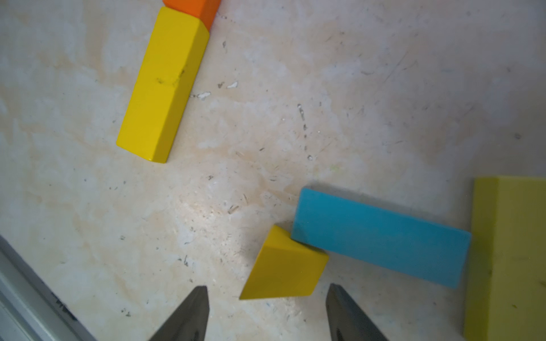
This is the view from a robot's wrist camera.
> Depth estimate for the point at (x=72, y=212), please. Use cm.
About 14.6 centimetres.
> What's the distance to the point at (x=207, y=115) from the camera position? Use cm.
About 12.9 centimetres.
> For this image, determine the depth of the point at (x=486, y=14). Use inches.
About 4.2 inches.
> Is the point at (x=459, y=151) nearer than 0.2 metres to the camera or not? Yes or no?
Yes.
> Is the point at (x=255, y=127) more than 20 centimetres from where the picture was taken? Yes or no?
No.
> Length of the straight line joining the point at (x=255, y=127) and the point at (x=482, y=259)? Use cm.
About 14.4 centimetres.
